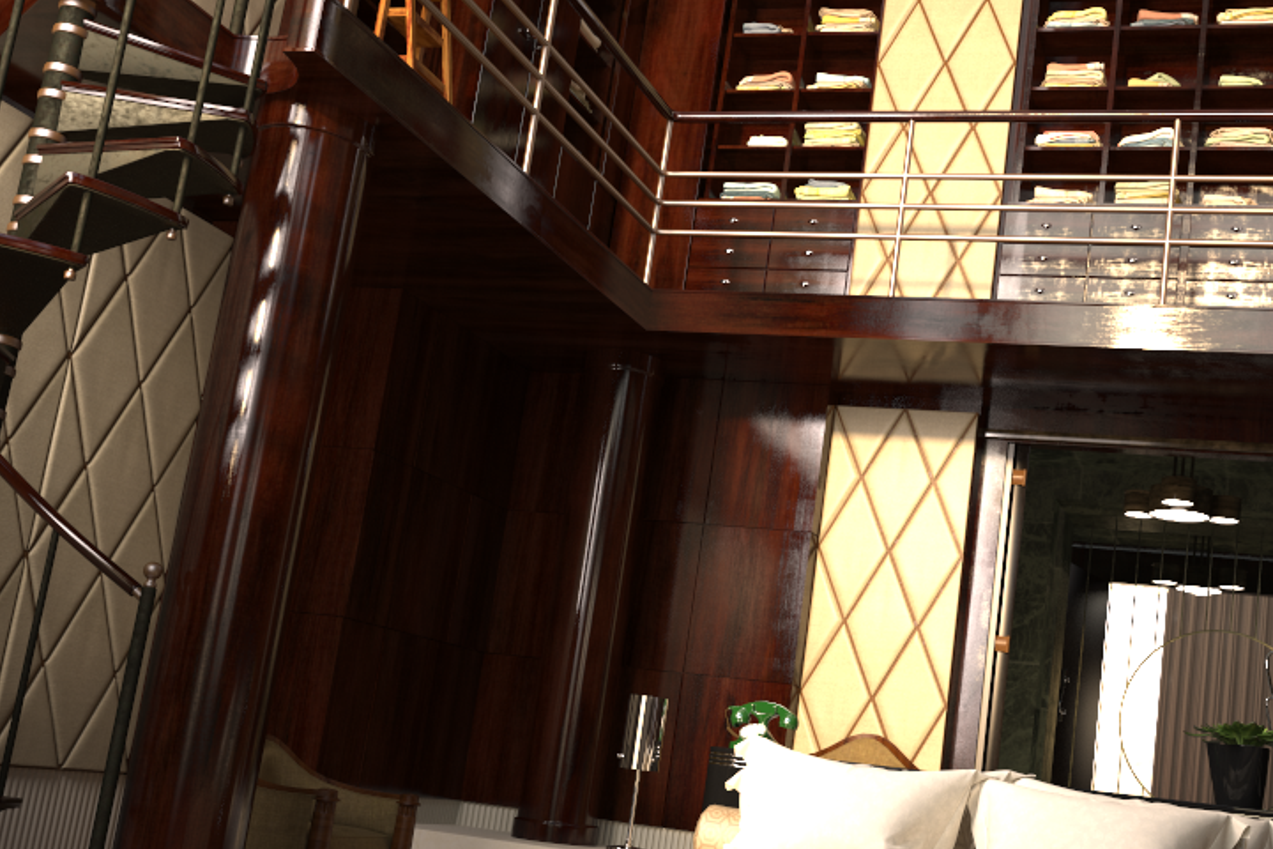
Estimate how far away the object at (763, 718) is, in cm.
405.6
